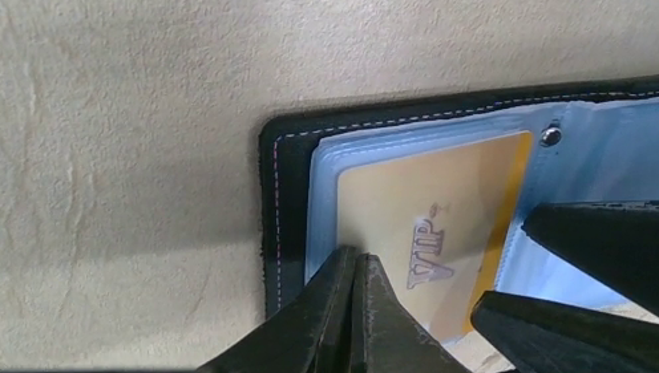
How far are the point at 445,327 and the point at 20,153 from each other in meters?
0.14

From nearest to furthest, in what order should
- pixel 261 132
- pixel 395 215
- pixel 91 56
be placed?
pixel 91 56 → pixel 261 132 → pixel 395 215

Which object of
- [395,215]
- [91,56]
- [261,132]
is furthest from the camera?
[395,215]

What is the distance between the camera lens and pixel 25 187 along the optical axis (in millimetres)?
122

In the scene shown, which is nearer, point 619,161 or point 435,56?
point 435,56

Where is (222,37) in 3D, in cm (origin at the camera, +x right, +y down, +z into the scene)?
(-2.0, -2.9, 11.2)

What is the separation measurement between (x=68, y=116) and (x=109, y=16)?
22mm

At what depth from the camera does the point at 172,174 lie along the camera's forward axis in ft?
0.43

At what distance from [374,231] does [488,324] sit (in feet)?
0.13

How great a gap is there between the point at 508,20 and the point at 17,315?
13.6 cm

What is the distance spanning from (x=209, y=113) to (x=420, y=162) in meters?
0.05

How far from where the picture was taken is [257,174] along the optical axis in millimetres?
138

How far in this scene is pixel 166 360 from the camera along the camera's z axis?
174 millimetres

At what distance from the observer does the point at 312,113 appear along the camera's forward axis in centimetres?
13.0

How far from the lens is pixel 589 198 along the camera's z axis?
0.17 metres

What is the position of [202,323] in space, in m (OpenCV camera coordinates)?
(-0.036, 0.039, 0.168)

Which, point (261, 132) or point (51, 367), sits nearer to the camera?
point (261, 132)

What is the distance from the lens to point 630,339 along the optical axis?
12.0 centimetres

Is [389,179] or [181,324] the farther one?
[181,324]

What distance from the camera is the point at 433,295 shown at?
177 mm

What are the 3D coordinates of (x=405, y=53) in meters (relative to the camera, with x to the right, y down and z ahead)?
(0.017, -0.030, 0.126)

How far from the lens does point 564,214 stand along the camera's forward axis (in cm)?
16.2

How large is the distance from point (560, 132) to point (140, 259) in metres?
0.12
